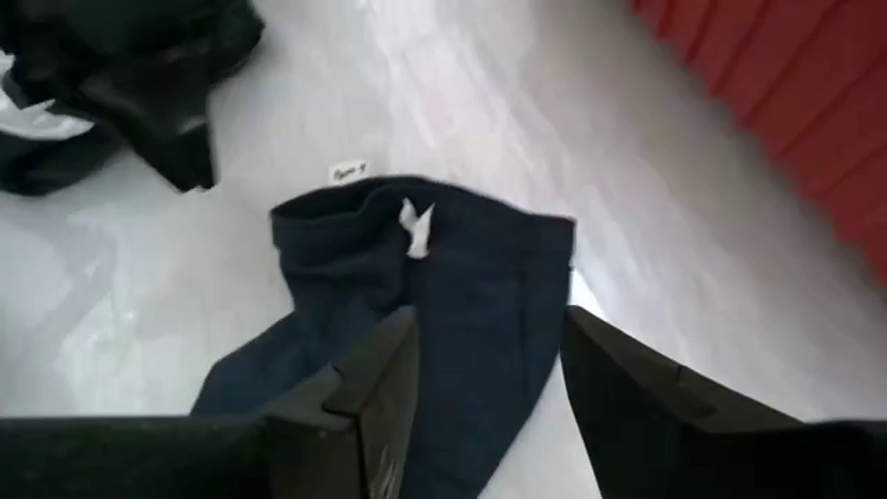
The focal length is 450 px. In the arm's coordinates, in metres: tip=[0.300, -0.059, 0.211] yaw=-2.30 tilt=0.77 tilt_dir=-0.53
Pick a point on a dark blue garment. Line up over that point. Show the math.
Dark blue garment: pixel (485, 290)
Where the gripper would land: (521, 393)
Error right in the image ≈ -0.020 m
Error up in the image ≈ 0.069 m
Image right, in the arm's axes = (cos(yaw), sin(yaw)) = (cos(-2.30), sin(-2.30)) = (-0.666, -0.746)
Image up, in the arm's axes = (-sin(yaw), cos(yaw)) = (0.746, -0.666)
Move = error right * image right + error up * image up = -0.020 * (-0.666, -0.746) + 0.069 * (0.746, -0.666) = (0.065, -0.031) m
New position = tip + move = (0.300, -0.059) + (0.065, -0.031) = (0.365, -0.090) m
Distance to move = sqrt(0.065^2 + (-0.031)^2) = 0.072 m
Already lined up (within 0.02 m)? 0.072 >= 0.02, so no
